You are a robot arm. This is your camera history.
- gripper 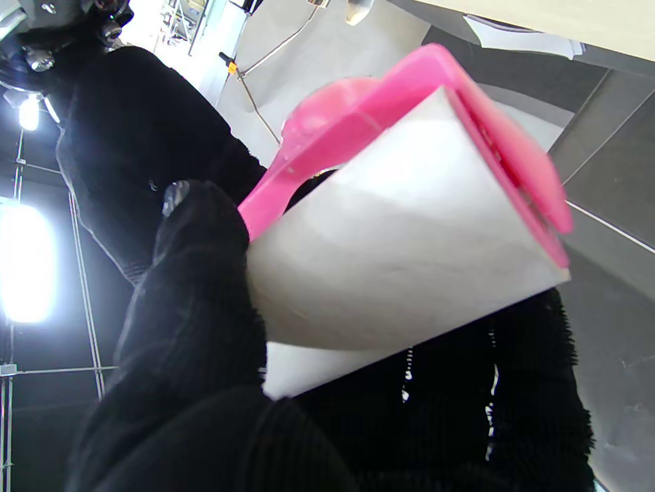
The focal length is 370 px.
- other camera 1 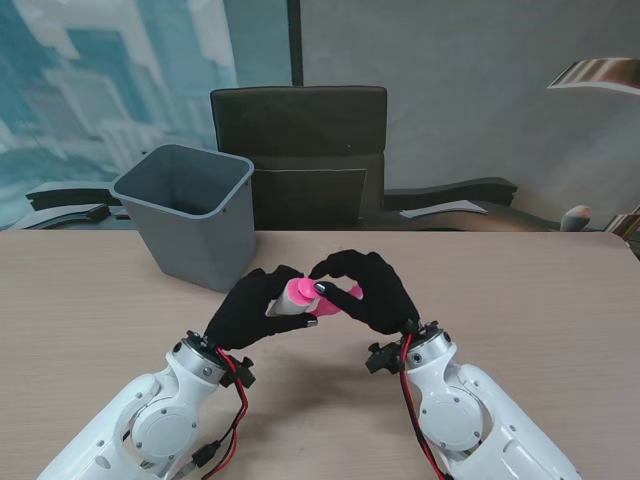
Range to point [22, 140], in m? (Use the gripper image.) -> 4.12m.
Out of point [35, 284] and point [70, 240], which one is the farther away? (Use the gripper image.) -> Point [70, 240].
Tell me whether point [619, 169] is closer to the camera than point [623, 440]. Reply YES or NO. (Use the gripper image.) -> NO.
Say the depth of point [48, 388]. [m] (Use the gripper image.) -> 2.36m.
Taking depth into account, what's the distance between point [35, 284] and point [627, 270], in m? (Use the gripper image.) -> 3.47m.
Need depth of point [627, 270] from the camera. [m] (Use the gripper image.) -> 0.40m.
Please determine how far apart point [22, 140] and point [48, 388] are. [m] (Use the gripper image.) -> 3.14m.
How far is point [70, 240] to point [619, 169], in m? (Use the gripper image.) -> 4.15m.
